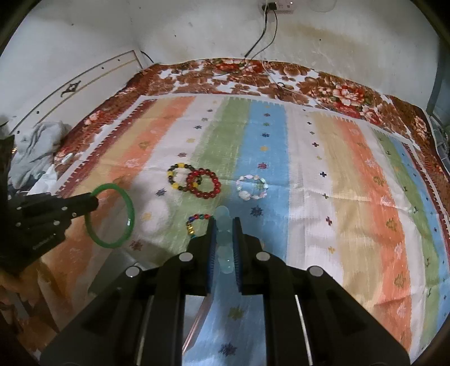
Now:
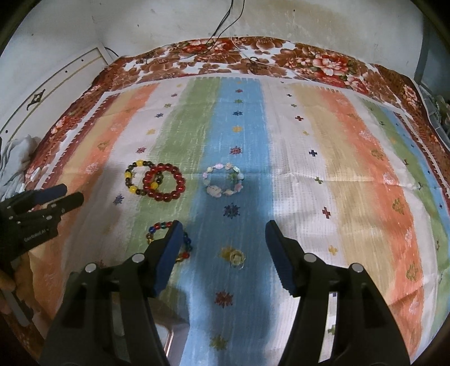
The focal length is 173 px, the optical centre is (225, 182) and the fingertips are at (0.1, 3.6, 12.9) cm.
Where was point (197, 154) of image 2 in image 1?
[231, 165]
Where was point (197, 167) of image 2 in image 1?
[231, 175]
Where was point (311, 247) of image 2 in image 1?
[315, 245]
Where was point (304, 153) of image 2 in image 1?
[316, 174]
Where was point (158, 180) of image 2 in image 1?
[198, 181]
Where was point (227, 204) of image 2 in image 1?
[253, 206]
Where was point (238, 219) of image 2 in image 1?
[261, 218]
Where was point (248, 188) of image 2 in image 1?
[270, 196]
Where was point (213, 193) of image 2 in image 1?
[243, 197]
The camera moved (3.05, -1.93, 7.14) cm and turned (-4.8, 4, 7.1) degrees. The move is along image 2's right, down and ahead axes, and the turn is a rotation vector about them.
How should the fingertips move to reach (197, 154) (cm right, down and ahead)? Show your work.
Same point in image 1: (231, 165)
Lens distortion: small
Corrected for the turn = (231, 165) rotated by (4.8, -4, -7.1) degrees = (216, 150)
Disparity in x = 216 − 197 = 19 px
Pixels from centre = 216 − 225 = -9 px
Depth = (focal length × move right − pixels from centre × move ahead) ÷ disparity = (173 × 3.05 − (-9) × 7.14) ÷ 19 = (527.65 − (-64.26)) ÷ 19 = 591.91 ÷ 19 = 31.2 cm
Right of the camera = (x − centre x) × depth ÷ focal length = (197 − 225) × 31.2 ÷ 173 = -5.0 cm
Down from the camera = (y − centre y) × depth ÷ focal length = (154 − 182) × 31.2 ÷ 173 = -5.0 cm
From the fingertips = (right, down, depth) − fingertips = (-5.0, -5.0, 31.2) − (0.1, 3.6, 12.9) = (-5.1, -8.6, 18.3) cm
Between the fingers? no
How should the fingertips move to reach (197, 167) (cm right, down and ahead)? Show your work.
Same point in image 1: (231, 175)
Lens distortion: too large to triangulate
Depth ≈ 28.6 cm
Right of the camera = (x − centre x) × depth ÷ focal length = (197 − 225) × 28.6 ÷ 173 = -4.6 cm
Down from the camera = (y − centre y) × depth ÷ focal length = (167 − 182) × 28.6 ÷ 173 = -2.5 cm
From the fingertips = (right, down, depth) − fingertips = (-4.6, -2.5, 28.6) − (0.1, 3.6, 12.9) = (-4.7, -6.1, 15.7) cm
Between the fingers? no
